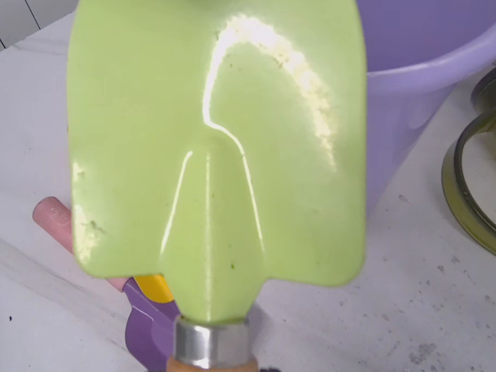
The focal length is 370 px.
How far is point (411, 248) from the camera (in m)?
0.286
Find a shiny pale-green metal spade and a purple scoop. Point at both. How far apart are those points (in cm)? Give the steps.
Shiny pale-green metal spade: pixel (217, 66), depth ≈ 8.6 cm
Purple scoop: pixel (151, 321), depth ≈ 27.6 cm
Difference across the image ≈ 13.1 cm
Depth difference = 27.6 - 8.6 = 19.0 cm
Distance = sqrt(difference across the image^2 + depth difference^2) = sqrt(13.1^2 + 19.0^2) = 23.1 cm
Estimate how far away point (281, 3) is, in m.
0.082
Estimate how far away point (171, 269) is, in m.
0.087
